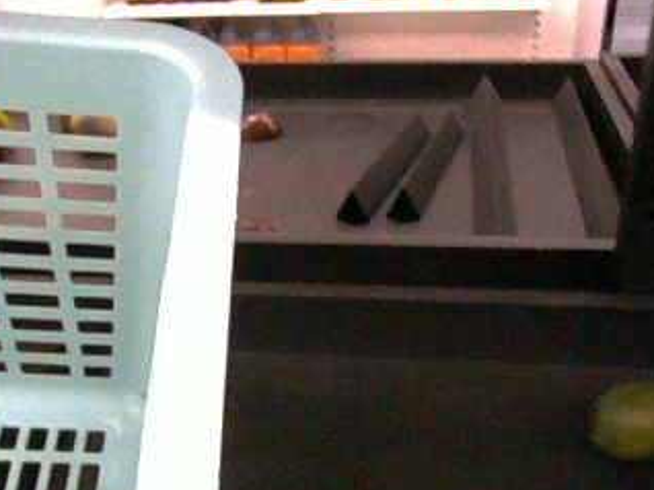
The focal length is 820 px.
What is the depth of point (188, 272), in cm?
22.4
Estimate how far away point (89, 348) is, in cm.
37.5
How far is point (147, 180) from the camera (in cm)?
31.0
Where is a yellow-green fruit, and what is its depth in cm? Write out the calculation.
Pixel: (642, 421)
Opposite edges: (639, 379), (639, 462)
Size in the image = 462 - 379 = 83 px
Actual size ~ 7.5 cm
Distance = focal length * actual size / size in the image = 820 * 7.5 / 83 = 74.1 cm
